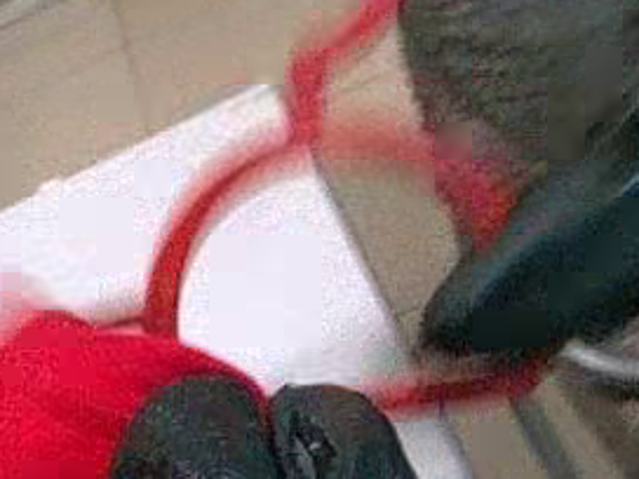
Q: distance camera the surface at column 562, row 200
Use centimeters.
A: 15.9 cm
Q: How far off is the surface at column 567, row 203 from whoever took this picture? Use centimeters.
A: 15.8 cm
Q: Please report the distance between the lens and the surface at column 358, row 442. Use centimeters.
A: 7.9 cm
Q: depth from camera for the surface at column 186, row 477
Use centimeters.
A: 7.0 cm
Q: Between the surface at column 353, row 416 and the surface at column 602, row 259, what's the distance? Use centimeters.
A: 8.5 cm
Q: How far away does the surface at column 518, row 243 sit from the point where this was shot? Use centimeters.
A: 15.8 cm
Q: Check: the surface at column 353, row 416 nearer than 15 cm to camera?
A: yes
